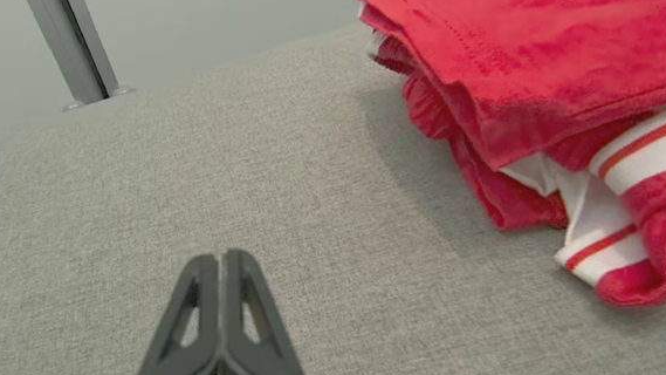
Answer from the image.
distance from camera to the garment at (608,31)	19.7 cm
the point at (378,288) camera distance	21.4 cm
d_depth(the point at (235,84), the point at (537,43))	19.0 cm
nearer item, the point at (218,35) vs the point at (639,297)	the point at (639,297)
distance camera to the point at (549,287)	21.0 cm
camera depth of the point at (447,306)	20.5 cm
straight-line distance the garment at (608,31) to the point at (218,35)	62.2 cm
